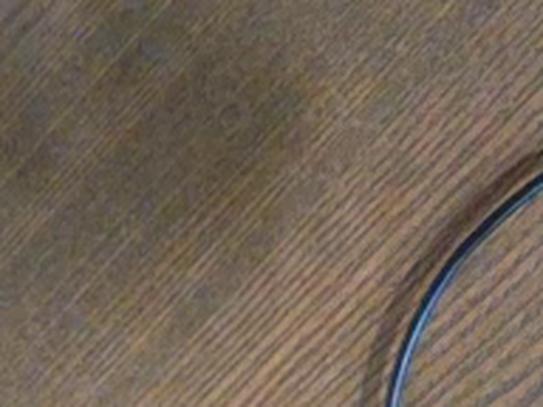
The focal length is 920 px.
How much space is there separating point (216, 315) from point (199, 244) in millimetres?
19

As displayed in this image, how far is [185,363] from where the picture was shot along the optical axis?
0.252 m

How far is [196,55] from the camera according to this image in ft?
0.811

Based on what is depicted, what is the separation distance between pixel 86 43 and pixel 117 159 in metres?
0.031

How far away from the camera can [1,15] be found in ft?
0.866

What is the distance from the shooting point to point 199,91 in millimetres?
247

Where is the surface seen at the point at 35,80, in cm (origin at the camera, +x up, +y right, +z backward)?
(3.3, -5.9, -26.2)

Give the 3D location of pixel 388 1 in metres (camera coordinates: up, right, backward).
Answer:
(0.051, 0.030, -0.230)

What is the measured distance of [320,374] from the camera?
240 millimetres

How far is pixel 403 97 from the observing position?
0.230m

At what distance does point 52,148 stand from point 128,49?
1.31 inches

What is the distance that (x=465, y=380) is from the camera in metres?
0.228

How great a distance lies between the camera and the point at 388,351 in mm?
234

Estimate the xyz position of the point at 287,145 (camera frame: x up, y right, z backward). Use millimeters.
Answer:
(15, 5, -240)

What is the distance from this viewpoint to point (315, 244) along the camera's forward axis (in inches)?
9.41
